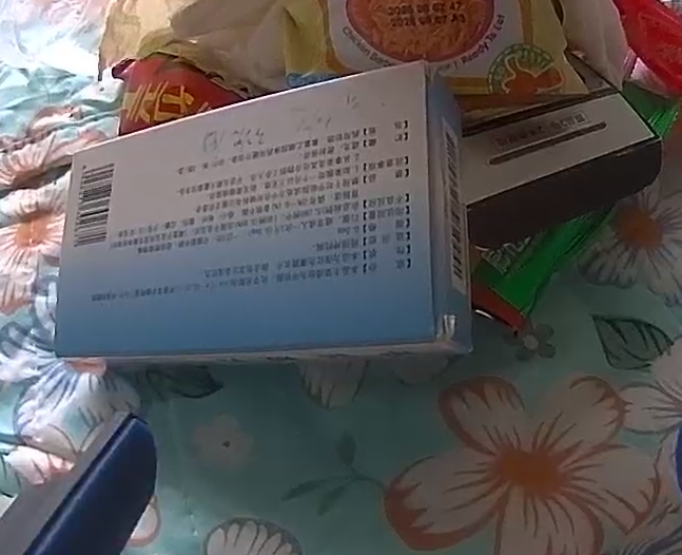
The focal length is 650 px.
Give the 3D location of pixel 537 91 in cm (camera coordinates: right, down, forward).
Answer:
(5.8, -5.6, 18.3)

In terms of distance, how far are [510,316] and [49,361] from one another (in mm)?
168

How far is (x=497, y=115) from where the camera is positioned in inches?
7.77

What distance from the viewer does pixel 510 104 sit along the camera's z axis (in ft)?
0.629

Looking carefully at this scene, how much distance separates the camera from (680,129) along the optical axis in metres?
0.259

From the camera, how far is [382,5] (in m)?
0.184

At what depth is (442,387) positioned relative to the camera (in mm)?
204

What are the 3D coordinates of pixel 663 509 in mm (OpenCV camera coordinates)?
(101, 77, 181)

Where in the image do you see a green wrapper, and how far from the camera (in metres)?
(543, 254), 0.207 metres

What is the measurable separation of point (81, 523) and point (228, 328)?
91mm

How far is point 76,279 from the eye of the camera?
0.678 feet

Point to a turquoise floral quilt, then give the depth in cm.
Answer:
(522, 465), 18.5 cm

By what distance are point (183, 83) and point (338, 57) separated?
68 millimetres

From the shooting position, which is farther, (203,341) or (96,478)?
(203,341)

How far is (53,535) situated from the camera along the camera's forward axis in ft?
0.257

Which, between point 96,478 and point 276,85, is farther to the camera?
point 276,85

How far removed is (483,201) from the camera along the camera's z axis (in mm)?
183

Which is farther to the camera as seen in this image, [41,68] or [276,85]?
[41,68]

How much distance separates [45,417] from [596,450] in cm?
18.7
